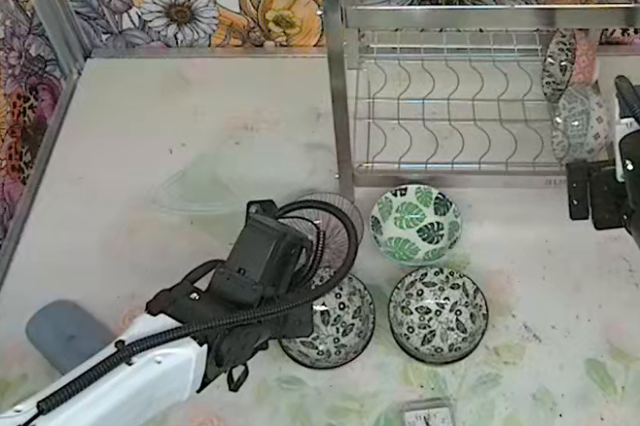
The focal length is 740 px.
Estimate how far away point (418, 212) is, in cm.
101.0
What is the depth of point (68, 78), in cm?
124.5
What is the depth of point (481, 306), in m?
0.870
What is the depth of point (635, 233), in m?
0.675
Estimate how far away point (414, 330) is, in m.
0.891
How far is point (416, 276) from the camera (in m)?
0.892
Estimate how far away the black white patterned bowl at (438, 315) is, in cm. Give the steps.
Endpoints: (387, 315), (489, 315)
Physical size ~ 12.1 cm
Apparent size = 489 - 387 = 102 px
Depth = focal length * physical size / apparent size = 740 * 12.1 / 102 = 87.8 cm
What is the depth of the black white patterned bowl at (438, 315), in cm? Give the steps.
Endpoints: (438, 266), (438, 364)
Physical size ~ 11.4 cm
Apparent size = 364 - 266 = 98 px
Depth = focal length * physical size / apparent size = 740 * 11.4 / 98 = 86.1 cm
